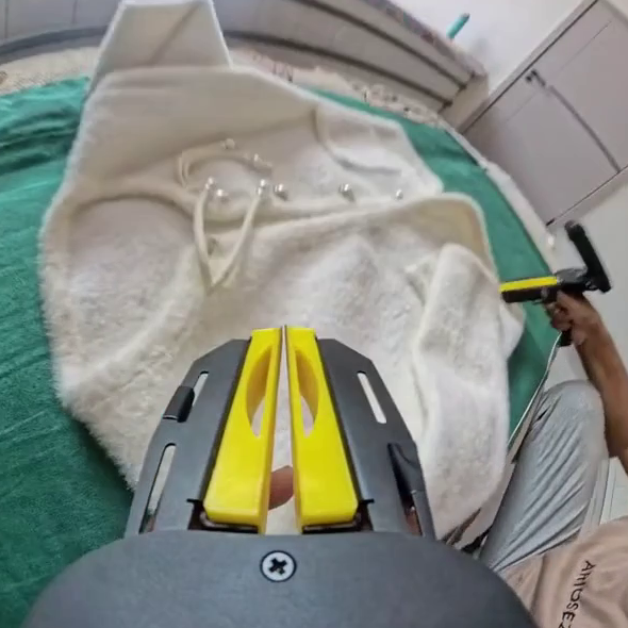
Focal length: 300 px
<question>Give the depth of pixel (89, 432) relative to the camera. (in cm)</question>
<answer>16.2 cm</answer>
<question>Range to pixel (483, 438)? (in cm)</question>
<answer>25.5 cm</answer>
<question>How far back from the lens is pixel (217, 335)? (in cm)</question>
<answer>23.4 cm</answer>
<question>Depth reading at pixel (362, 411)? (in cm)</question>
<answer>8.6 cm</answer>
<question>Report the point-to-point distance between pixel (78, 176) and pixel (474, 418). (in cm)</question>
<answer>44.8 cm</answer>
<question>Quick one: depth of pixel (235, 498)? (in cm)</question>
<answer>6.0 cm</answer>
